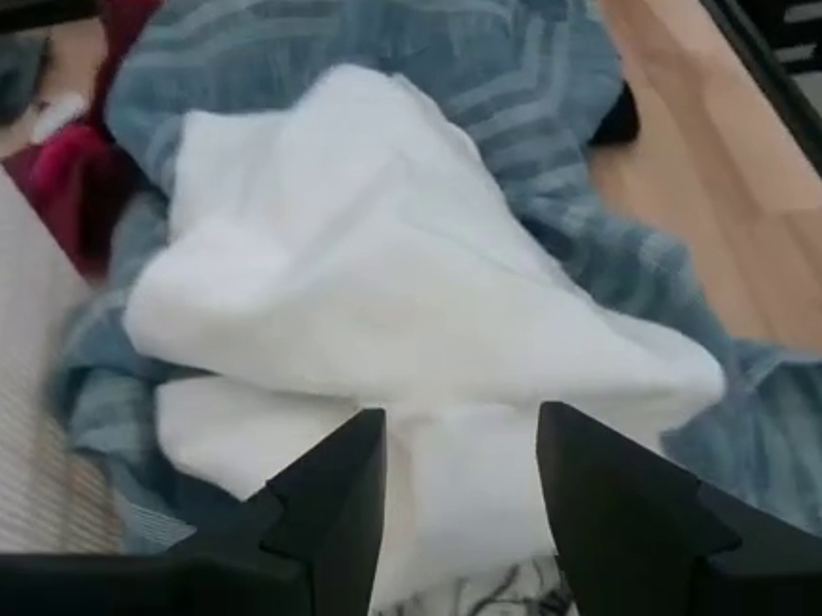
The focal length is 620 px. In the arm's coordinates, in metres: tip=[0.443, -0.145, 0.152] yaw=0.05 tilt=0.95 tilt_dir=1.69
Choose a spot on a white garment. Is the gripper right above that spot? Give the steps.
White garment: at (353, 285)
Going straight down, the gripper lands at: (475, 519)
Error right in the picture: about -0.029 m
Error up in the picture: about 0.056 m
Picture right, in the arm's axes = (cos(yaw), sin(yaw)) = (cos(0.05), sin(0.05)) = (0.999, 0.050)
Picture up, in the arm's axes = (-sin(yaw), cos(yaw)) = (-0.050, 0.999)
Move = error right * picture right + error up * picture up = -0.029 * (0.999, 0.050) + 0.056 * (-0.050, 0.999) = (-0.032, 0.054) m
Goal = tip + move = (0.443, -0.145) + (-0.032, 0.054) = (0.411, -0.091) m
Distance to move = sqrt((-0.032)^2 + 0.054^2) = 0.063 m
Lined up (within 0.02 m)? 0.063 >= 0.02, so no
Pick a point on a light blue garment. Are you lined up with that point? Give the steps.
Light blue garment: at (495, 42)
Going straight down, the gripper lands at: (475, 519)
Error right in the picture: about 0.021 m
Error up in the picture: about 0.225 m
Picture right, in the arm's axes = (cos(yaw), sin(yaw)) = (cos(0.05), sin(0.05)) = (0.999, 0.050)
Picture up, in the arm's axes = (-sin(yaw), cos(yaw)) = (-0.050, 0.999)
Move = error right * picture right + error up * picture up = 0.021 * (0.999, 0.050) + 0.225 * (-0.050, 0.999) = (0.010, 0.226) m
Goal = tip + move = (0.443, -0.145) + (0.010, 0.226) = (0.453, 0.081) m
Distance to move = sqrt(0.010^2 + 0.226^2) = 0.226 m
Lined up (within 0.02 m)? 0.226 >= 0.02, so no
